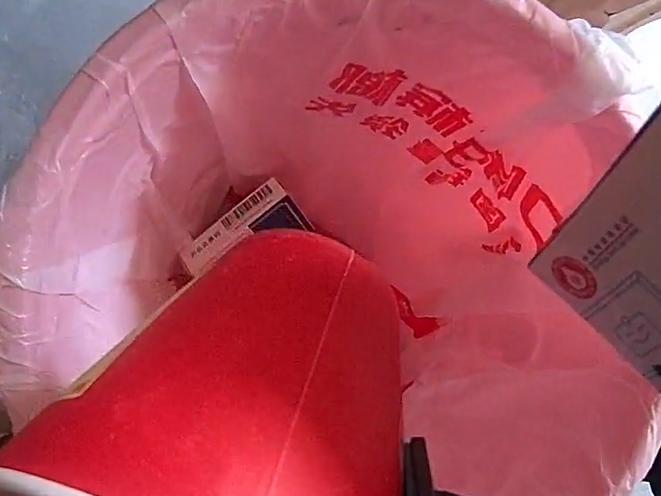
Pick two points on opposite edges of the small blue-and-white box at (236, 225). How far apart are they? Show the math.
Actual span ~ 7.3 cm
Edges: (189, 245), (293, 203)
Span in the image = sqrt((293 - 189)**2 + (245 - 203)**2) = 112 px
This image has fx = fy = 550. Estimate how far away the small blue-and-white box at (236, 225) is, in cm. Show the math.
Distance = focal length * actual span / span in the image = 550 * 7.3 / 112 = 35.8 cm
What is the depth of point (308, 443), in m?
0.083
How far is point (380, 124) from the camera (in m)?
0.285
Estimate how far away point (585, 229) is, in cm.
9.8
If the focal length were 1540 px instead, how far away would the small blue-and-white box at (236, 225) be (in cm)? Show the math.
Distance = focal length * actual span / span in the image = 1540 * 7.3 / 112 = 100.4 cm
